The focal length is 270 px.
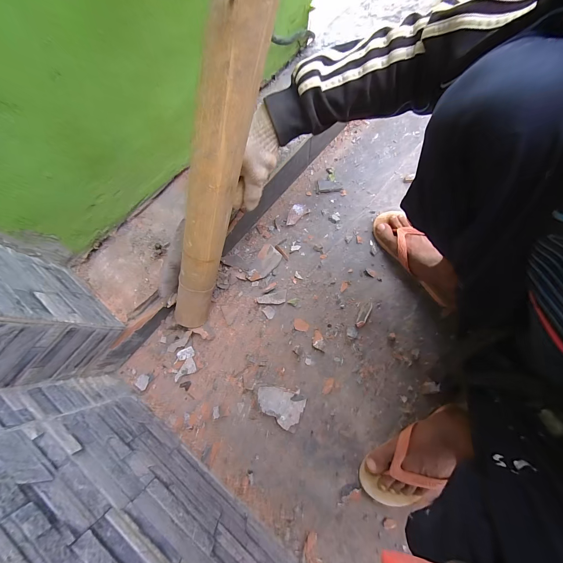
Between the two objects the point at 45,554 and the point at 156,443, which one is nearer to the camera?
the point at 45,554

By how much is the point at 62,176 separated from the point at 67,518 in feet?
1.245

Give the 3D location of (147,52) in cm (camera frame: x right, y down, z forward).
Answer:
(-16.2, -27.7, 32.3)

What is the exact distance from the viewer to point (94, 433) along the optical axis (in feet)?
1.145

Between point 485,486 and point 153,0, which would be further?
point 153,0

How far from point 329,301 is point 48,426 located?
0.456 metres

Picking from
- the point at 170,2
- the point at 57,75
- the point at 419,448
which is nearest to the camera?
the point at 57,75

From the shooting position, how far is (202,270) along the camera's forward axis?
0.408 m

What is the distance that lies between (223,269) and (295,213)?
199 millimetres

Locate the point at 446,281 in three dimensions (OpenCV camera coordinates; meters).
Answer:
(0.306, 0.000, 0.493)

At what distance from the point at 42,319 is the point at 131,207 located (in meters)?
0.246

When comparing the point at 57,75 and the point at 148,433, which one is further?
the point at 148,433

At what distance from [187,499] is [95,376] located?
24.5cm

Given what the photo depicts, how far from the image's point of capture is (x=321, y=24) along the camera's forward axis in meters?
0.558

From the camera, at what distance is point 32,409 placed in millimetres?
309

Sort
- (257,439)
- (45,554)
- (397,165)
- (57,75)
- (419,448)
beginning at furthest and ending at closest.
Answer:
(397,165) → (257,439) → (419,448) → (57,75) → (45,554)

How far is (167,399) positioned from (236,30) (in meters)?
0.540

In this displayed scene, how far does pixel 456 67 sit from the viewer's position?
257 mm

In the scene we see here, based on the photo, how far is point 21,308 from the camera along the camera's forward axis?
0.273 m

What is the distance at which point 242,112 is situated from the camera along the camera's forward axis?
0.878 feet

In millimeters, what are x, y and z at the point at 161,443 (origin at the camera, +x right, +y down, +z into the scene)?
(-196, 265, 436)

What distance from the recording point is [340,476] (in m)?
0.470

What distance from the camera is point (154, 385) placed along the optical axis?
502 mm
